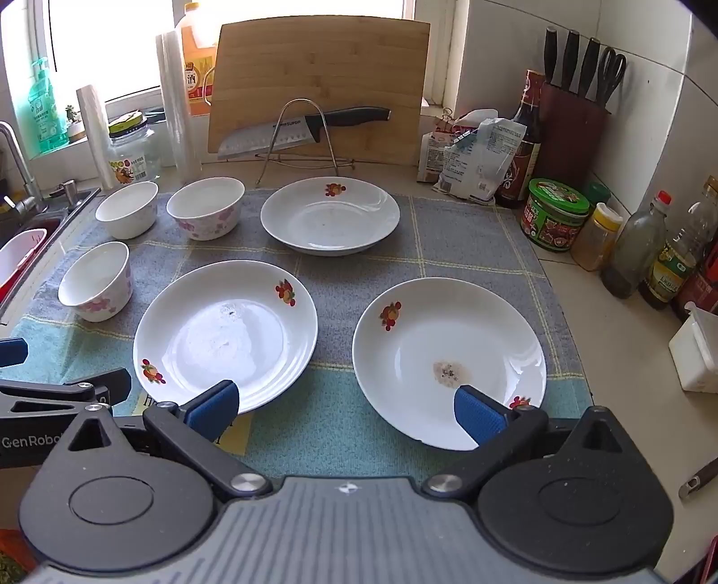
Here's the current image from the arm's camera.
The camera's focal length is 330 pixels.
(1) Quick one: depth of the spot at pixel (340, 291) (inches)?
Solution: Looks like 14.5 inches.
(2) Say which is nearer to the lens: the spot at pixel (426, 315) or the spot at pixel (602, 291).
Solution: The spot at pixel (426, 315).
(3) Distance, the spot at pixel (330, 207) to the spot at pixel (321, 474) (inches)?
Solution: 14.1 inches
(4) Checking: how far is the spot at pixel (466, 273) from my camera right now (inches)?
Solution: That's 15.6 inches.
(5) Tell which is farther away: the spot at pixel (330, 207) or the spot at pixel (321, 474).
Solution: the spot at pixel (330, 207)
